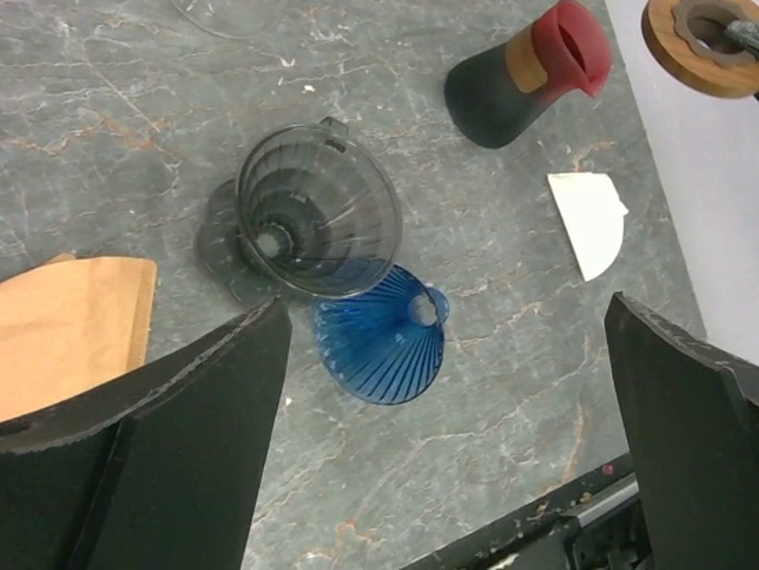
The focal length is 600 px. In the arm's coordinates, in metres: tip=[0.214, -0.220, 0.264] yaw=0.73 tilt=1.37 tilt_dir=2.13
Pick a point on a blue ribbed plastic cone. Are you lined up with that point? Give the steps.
Blue ribbed plastic cone: pixel (379, 327)
Spot straight below the gripper: (161, 422)
Offset right in the picture ~ 0.137 m
Offset up in the picture ~ 0.079 m
Picture right, in the arm's axes = (cos(yaw), sin(yaw)) = (cos(0.73), sin(0.73)) = (0.745, 0.667)
Picture up, in the arm's axes = (-sin(yaw), cos(yaw)) = (-0.667, 0.745)
Move = offset right * picture right + offset up * picture up = 0.137 * (0.745, 0.667) + 0.079 * (-0.667, 0.745) = (0.049, 0.150) m
Goal = tip + move = (0.214, -0.220) + (0.049, 0.150) = (0.263, -0.070) m
Distance to move = sqrt(0.049**2 + 0.150**2) = 0.158 m
Lined up (within 0.02 m)? 0.158 >= 0.02, so no
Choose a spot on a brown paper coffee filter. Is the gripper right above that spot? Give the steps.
Brown paper coffee filter: pixel (44, 335)
Spot straight below the gripper: (161, 422)
Offset right in the picture ~ -0.065 m
Offset up in the picture ~ 0.037 m
Picture right, in the arm's axes = (cos(yaw), sin(yaw)) = (cos(0.73), sin(0.73)) = (0.745, 0.667)
Picture up, in the arm's axes = (-sin(yaw), cos(yaw)) = (-0.667, 0.745)
Move = offset right * picture right + offset up * picture up = -0.065 * (0.745, 0.667) + 0.037 * (-0.667, 0.745) = (-0.073, -0.016) m
Goal = tip + move = (0.214, -0.220) + (-0.073, -0.016) = (0.141, -0.236) m
Distance to move = sqrt((-0.073)**2 + (-0.016)**2) = 0.075 m
Lined up (within 0.02 m)? 0.075 >= 0.02, so no
